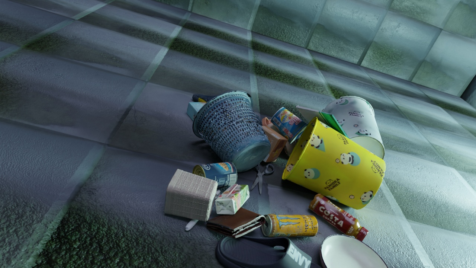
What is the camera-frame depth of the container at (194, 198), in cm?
85.8
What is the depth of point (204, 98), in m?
1.315
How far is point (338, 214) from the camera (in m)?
0.972
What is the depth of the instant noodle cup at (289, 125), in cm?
122.1
